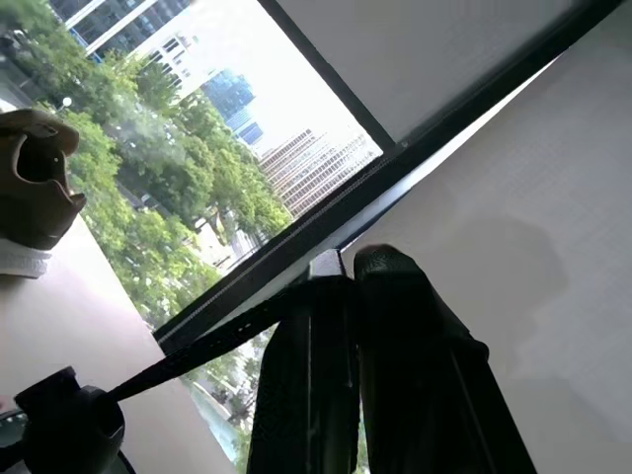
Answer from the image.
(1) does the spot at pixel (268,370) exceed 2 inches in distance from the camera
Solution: yes
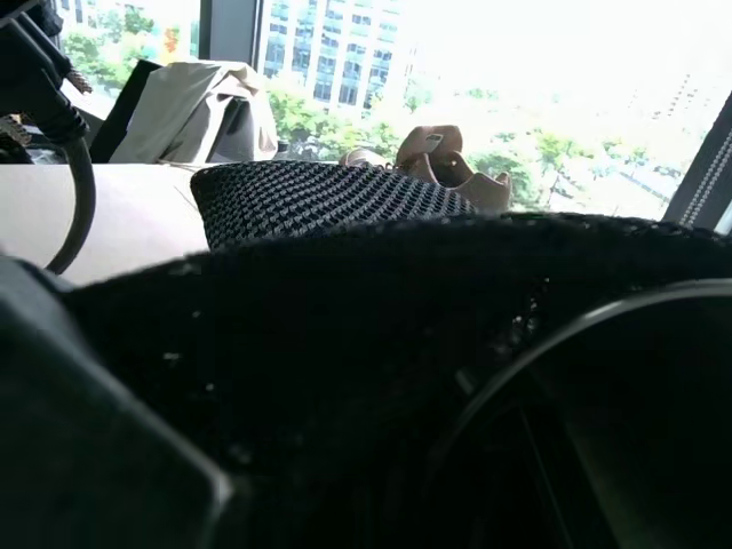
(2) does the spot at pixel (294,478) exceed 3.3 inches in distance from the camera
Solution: no
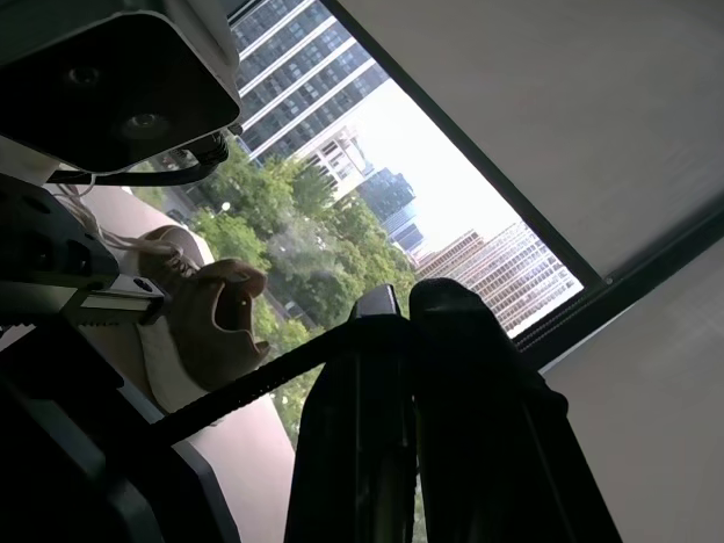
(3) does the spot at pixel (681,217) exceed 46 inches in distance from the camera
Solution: no
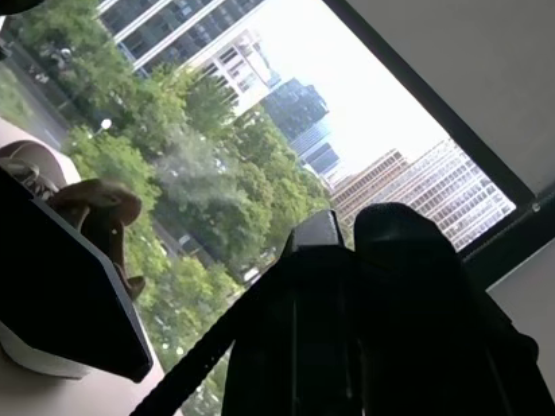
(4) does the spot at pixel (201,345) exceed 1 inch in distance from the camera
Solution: yes
